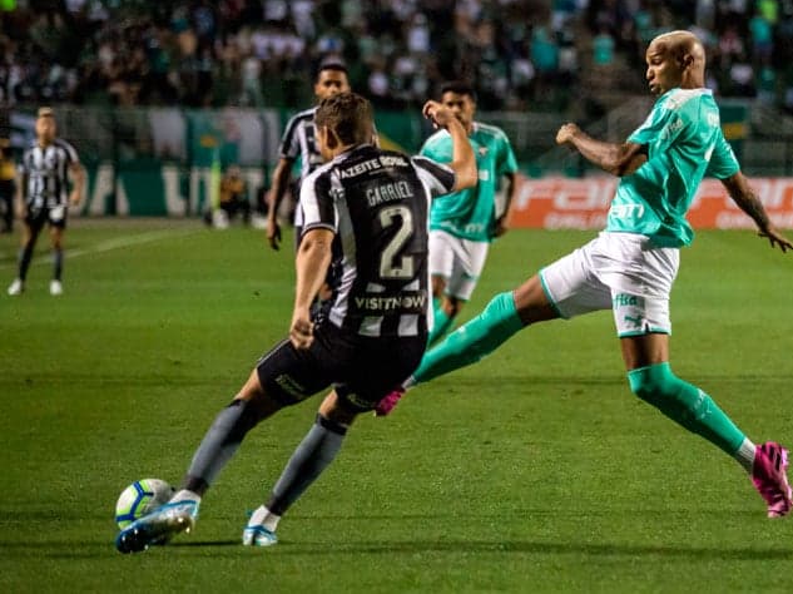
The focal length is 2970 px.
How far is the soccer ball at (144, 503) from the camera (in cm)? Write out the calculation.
Edges: (115, 522), (173, 487)
Physical size ≈ 27.4 cm
Size in pixels = √((173 − 115)² + (522 − 487)²) = 68 px
Depth = focal length × physical size / size in pixels = 2970 × 27.4 / 68 = 1196.7 cm
